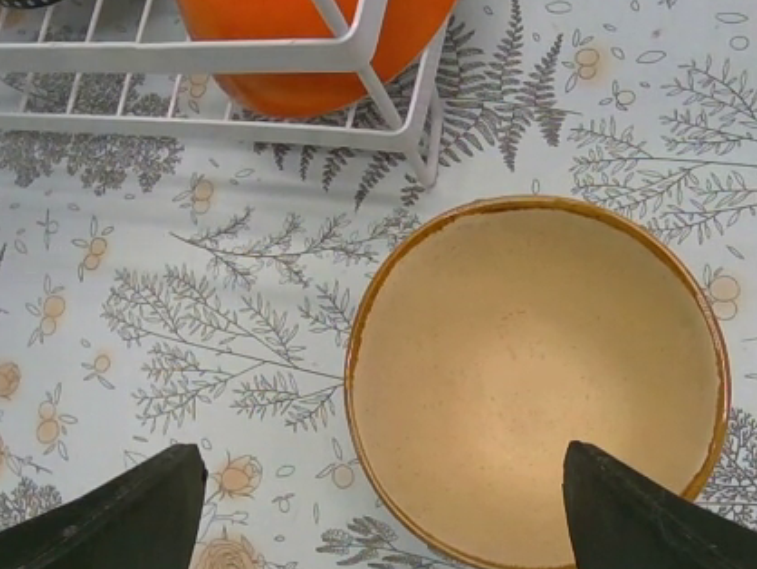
how far sideways is the tan bowl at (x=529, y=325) from the tool tip

4.8 centimeters right

How far forward, along the gripper's axis, is the tan bowl from the tips of the jaws?

around 8.4 centimeters

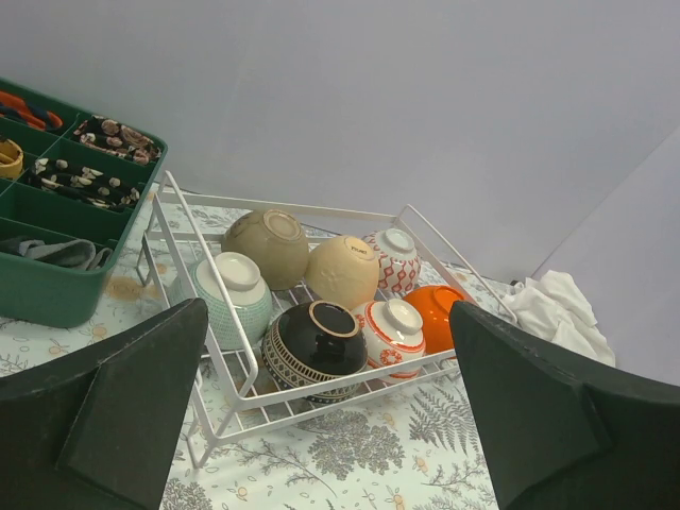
how far sideways is the red-patterned white bowl at (x=390, y=324) from the tool tip

6.7 centimeters right

How far forward, along the gripper's axis, is the pale green patterned bowl at (x=247, y=287) from the tips of the jaws?

around 15.5 centimeters

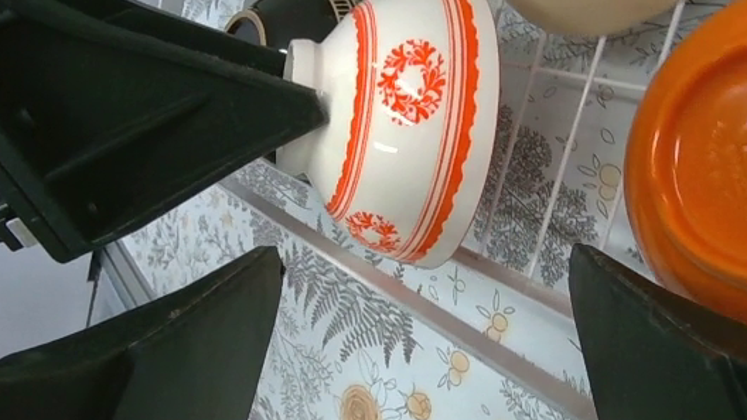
how far sideways is the red-patterned white bowl at (x=405, y=74) from the tool tip

0.6 centimeters left

How far forward, along the gripper's axis, is the red-patterned white bowl at (x=405, y=74) from the tips of the jaws?

around 5.6 centimeters

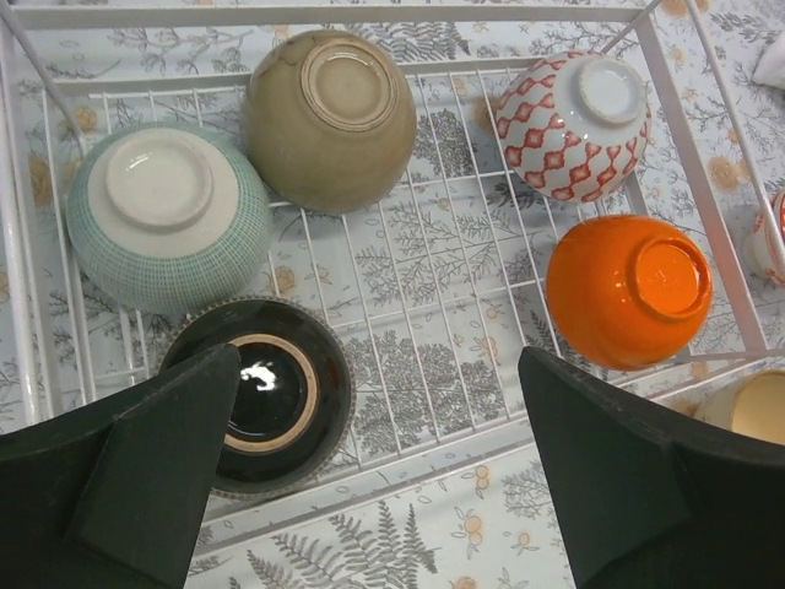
how far sideways is the green-patterned bowl at (x=169, y=220) from the tool tip

10.1 centimeters left

How far forward, along the gripper's axis, is the green-patterned bowl at (x=169, y=220) from the tips of the jaws?

around 9.2 centimeters

